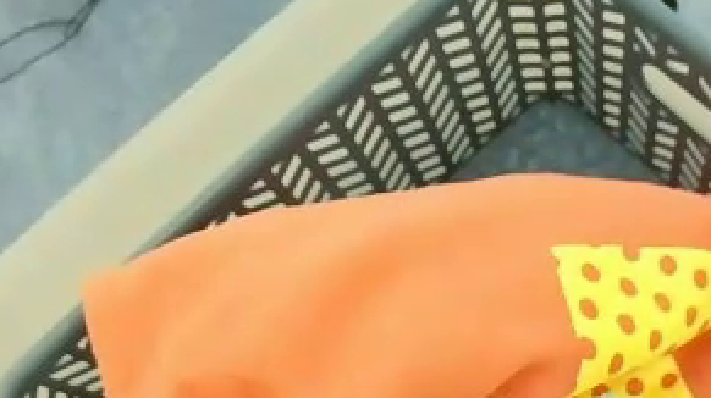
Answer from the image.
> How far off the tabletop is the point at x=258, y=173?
12.1 cm
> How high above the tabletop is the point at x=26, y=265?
0.0 cm
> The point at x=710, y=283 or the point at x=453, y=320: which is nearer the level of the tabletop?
the point at x=710, y=283
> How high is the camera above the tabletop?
41.0 cm
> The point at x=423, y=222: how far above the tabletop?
17.3 cm
